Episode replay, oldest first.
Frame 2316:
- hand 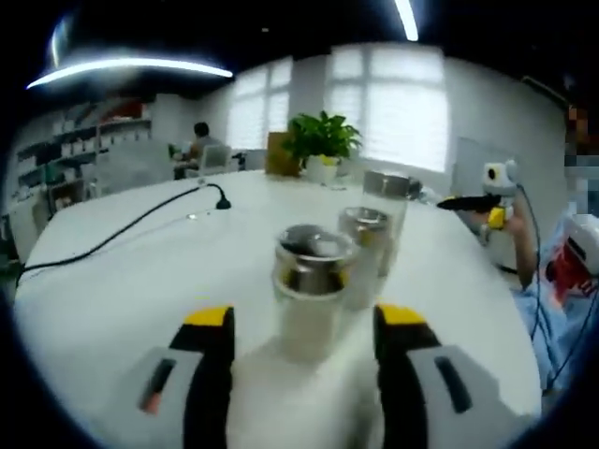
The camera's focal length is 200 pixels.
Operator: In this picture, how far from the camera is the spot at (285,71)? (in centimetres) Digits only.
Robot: 259.2
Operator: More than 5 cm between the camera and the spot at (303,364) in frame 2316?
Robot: yes
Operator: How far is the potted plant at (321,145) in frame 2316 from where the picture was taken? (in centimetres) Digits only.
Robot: 89.6
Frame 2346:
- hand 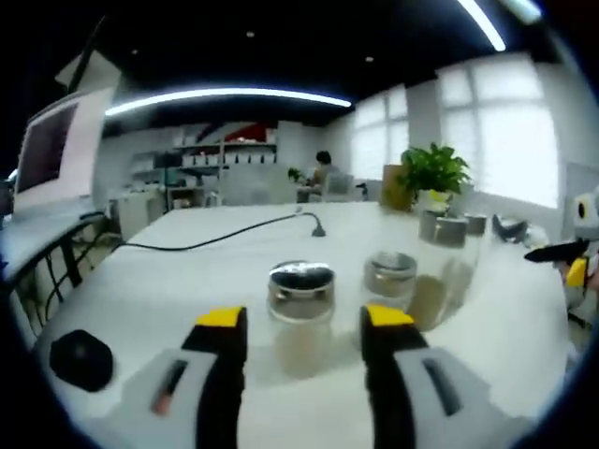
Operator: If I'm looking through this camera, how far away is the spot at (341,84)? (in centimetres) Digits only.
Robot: 317.7
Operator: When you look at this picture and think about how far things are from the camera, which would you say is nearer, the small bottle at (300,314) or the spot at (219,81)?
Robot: small bottle at (300,314)
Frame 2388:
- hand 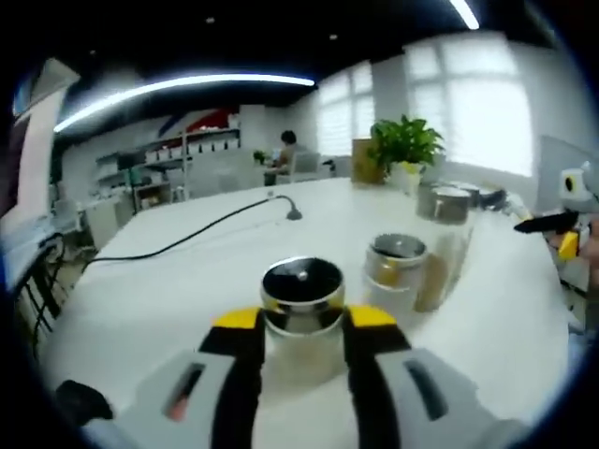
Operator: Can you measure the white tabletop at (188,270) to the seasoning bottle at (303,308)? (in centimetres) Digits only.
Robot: 24.9
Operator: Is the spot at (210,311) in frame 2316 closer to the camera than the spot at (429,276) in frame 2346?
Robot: yes
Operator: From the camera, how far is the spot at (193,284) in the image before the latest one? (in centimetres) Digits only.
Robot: 24.3
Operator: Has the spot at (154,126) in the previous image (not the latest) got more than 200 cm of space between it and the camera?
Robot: yes
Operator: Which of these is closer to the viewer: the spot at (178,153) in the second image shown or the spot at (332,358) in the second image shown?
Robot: spot at (332,358) in the second image shown
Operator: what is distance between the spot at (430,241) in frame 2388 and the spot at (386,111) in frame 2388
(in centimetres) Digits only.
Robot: 303.5
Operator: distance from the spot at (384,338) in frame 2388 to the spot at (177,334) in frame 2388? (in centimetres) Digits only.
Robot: 18.7
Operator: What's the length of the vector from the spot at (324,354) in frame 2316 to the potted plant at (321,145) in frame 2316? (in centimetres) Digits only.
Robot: 90.9
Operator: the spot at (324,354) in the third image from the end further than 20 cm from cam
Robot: no
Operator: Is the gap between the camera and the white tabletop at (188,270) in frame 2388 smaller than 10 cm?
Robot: no
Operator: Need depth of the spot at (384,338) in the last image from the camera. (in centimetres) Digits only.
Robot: 7.1
